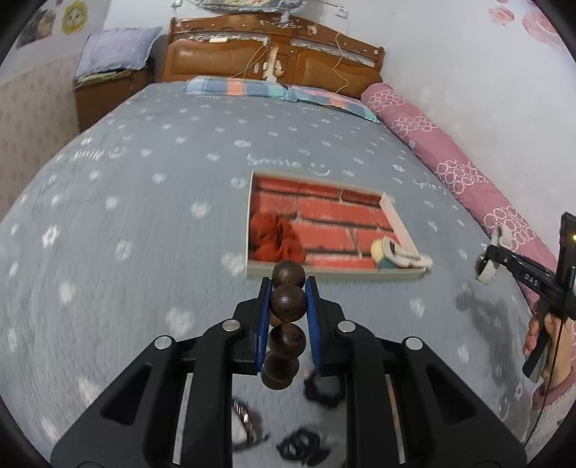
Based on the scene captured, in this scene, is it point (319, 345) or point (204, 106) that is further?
point (204, 106)

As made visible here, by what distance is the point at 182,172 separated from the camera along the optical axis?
1.529 ft

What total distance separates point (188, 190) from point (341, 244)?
0.327 m

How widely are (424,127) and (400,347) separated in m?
1.423

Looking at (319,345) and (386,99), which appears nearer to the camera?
(319,345)

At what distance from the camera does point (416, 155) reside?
39.55 inches

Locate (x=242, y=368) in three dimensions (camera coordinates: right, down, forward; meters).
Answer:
(-0.015, 0.044, 0.060)

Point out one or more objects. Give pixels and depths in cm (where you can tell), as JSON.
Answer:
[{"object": "tray", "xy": [334, 275], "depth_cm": 32.7}, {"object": "red scrunchie", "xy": [273, 239], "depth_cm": 33.2}, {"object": "dark wooden bead bracelet", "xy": [286, 324]}]

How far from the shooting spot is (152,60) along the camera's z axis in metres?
1.105

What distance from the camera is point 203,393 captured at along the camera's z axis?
42mm

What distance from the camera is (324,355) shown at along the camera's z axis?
63mm

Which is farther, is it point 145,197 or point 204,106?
point 204,106

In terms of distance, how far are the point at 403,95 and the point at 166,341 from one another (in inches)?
73.39

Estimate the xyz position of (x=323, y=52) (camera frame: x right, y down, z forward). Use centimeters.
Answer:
(28.6, -141.5, 135.1)

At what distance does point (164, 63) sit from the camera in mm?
1130

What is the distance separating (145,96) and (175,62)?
0.543 metres

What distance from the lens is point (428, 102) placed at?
3.529ft

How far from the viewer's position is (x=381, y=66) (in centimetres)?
147.1
